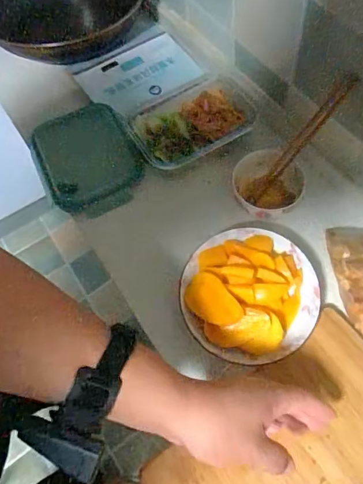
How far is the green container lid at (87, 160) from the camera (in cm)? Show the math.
Opposite edges: (65, 114), (109, 210)
Actual size ≈ 17.6 cm
Size in pixels = √((109 - 65)² + (210 - 114)²) = 106 px
Focal length ≈ 400 px
Distance from the camera = focal length × actual size / size in pixels = 400 × 17.6 / 106 = 66.4 cm
